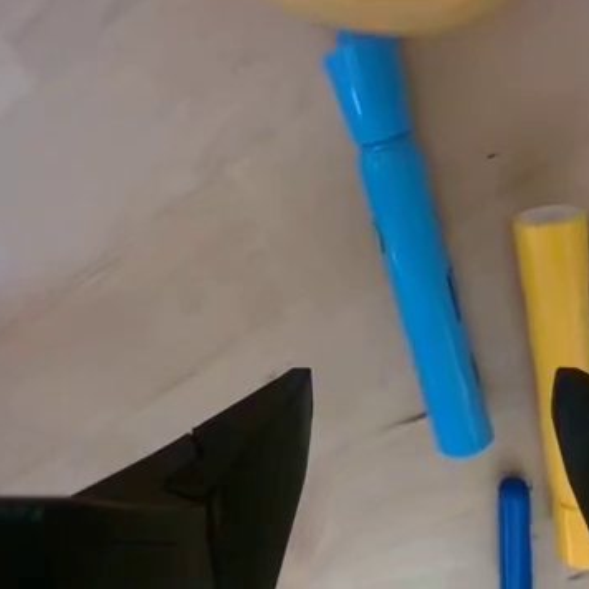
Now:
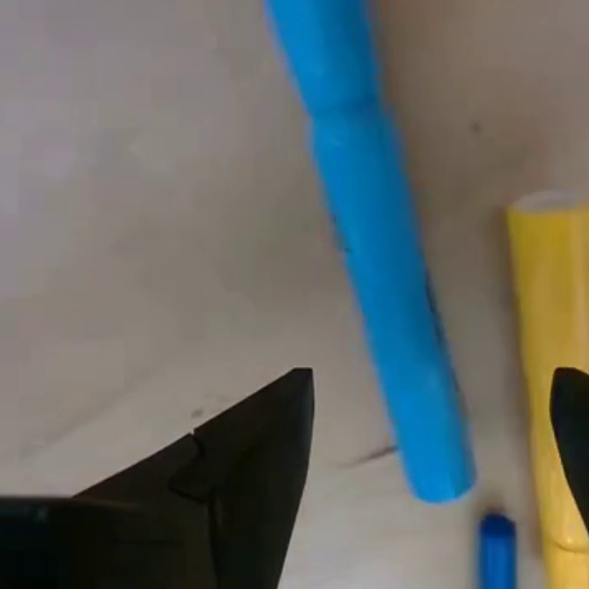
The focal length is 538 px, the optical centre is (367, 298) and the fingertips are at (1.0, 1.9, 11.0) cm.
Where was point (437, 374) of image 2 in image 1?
[458, 356]
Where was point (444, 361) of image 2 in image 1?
[464, 345]
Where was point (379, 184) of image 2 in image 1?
[409, 200]
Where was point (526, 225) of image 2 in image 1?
[527, 234]
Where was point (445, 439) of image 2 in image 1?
[467, 407]
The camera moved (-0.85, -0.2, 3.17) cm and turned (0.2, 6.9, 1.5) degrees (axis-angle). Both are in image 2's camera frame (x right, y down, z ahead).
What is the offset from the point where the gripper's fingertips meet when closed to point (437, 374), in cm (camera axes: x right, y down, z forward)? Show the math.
Same point in image 1: (458, 356)
Lens distortion: small
Corrected for the turn = (458, 356) rotated by (-0.2, -6.9, -1.5) degrees = (394, 356)
Parallax in x = 394 - 437 = -43 px
Pixels from centre = 394 - 367 = 27 px
Depth = (focal length * move right - pixels from centre * move ahead) / parallax = (538 * (-0.85) - 27 * 3.17) / (-43) = (-457.3 - 85.59) / (-43) = -542.89 / (-43) = 12.6 cm
Right of the camera = (x - centre x) * depth / focal length = (437 - 367) * 12.6 / 538 = 1.6 cm
Down from the camera = (y - centre y) * depth / focal length = (374 - 298) * 12.6 / 538 = 1.8 cm
Offset = (right, down, depth) - fingertips = (1.6, 1.8, 12.6) - (1.0, 1.9, 11.0) = (0.6, -0.1, 1.6) cm
If I closed now, would that point be between the fingertips? no
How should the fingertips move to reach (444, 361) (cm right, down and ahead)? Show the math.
Same point in image 1: (464, 345)
Lens distortion: small
Corrected for the turn = (464, 345) rotated by (-0.2, -6.9, -1.5) degrees = (399, 345)
Parallax in x = 399 - 444 = -45 px
Pixels from centre = 399 - 367 = 32 px
Depth = (focal length * move right - pixels from centre * move ahead) / parallax = (538 * (-0.85) - 32 * 3.17) / (-45) = (-457.3 - 101.44) / (-45) = -558.74 / (-45) = 12.4 cm
Right of the camera = (x - centre x) * depth / focal length = (444 - 367) * 12.4 / 538 = 1.8 cm
Down from the camera = (y - centre y) * depth / focal length = (361 - 298) * 12.4 / 538 = 1.5 cm
Offset = (right, down, depth) - fingertips = (1.8, 1.5, 12.4) - (1.0, 1.9, 11.0) = (0.8, -0.4, 1.4) cm
If I closed now, would that point be between the fingertips? no
